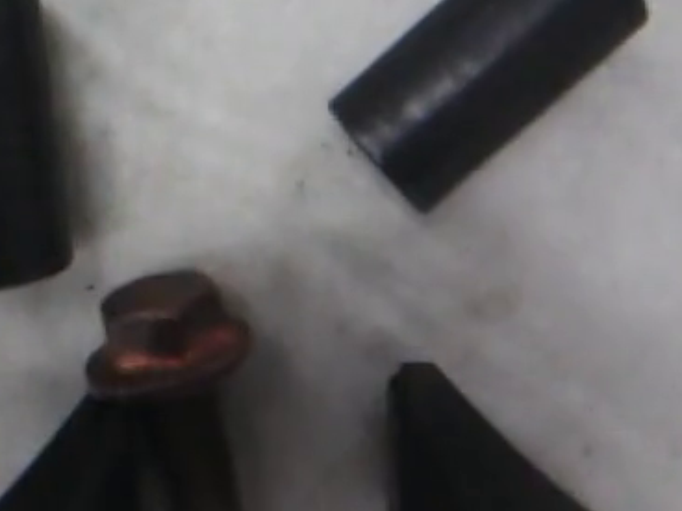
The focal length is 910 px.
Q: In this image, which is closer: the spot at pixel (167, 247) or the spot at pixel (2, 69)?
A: spot at pixel (2, 69)
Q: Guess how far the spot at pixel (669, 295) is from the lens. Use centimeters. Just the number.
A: 12
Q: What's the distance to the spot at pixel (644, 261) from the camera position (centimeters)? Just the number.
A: 11
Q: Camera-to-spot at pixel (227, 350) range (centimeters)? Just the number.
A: 10
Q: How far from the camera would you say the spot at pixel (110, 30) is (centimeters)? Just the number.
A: 10
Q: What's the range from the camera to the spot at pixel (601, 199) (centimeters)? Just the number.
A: 11
